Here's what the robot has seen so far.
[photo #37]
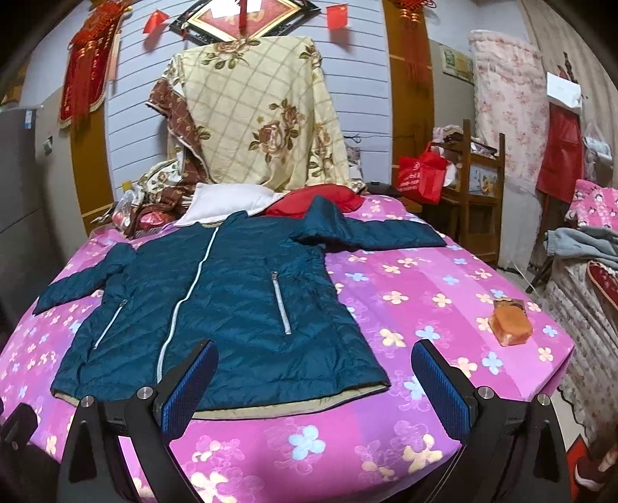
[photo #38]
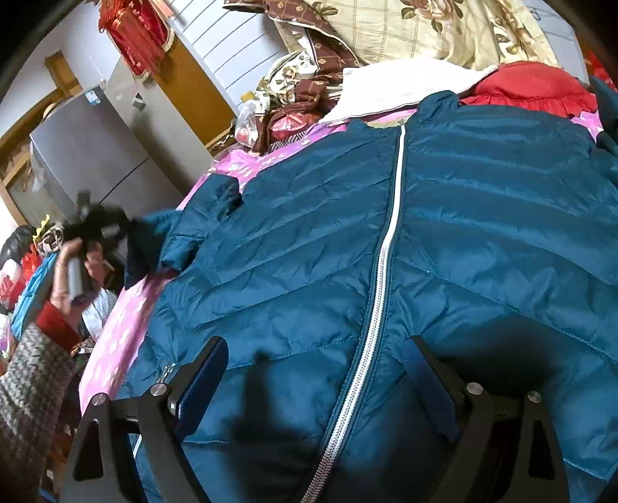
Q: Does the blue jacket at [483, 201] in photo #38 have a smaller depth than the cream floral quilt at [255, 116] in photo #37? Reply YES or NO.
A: YES.
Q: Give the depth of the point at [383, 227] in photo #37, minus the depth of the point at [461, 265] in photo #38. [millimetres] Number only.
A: 560
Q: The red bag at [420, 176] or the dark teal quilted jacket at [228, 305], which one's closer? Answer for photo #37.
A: dark teal quilted jacket
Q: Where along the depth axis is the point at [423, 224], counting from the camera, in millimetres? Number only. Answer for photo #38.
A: 146
